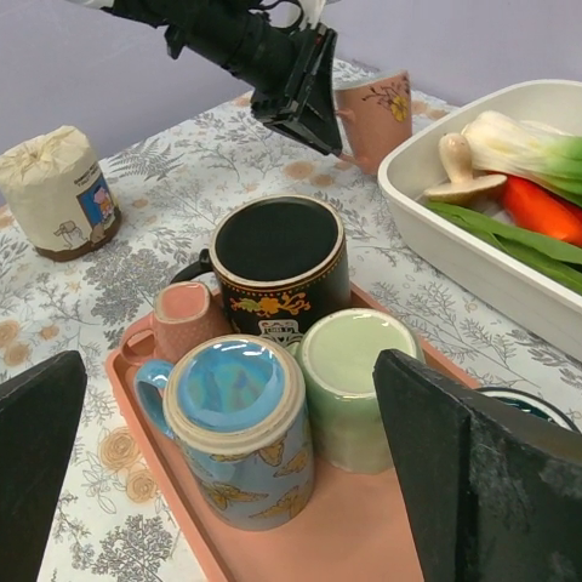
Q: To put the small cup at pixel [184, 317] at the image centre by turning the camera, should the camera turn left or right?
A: Left
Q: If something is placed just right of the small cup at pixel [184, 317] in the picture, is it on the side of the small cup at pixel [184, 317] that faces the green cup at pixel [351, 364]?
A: Yes
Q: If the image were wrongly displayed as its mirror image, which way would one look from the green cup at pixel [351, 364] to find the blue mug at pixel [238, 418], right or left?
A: Right
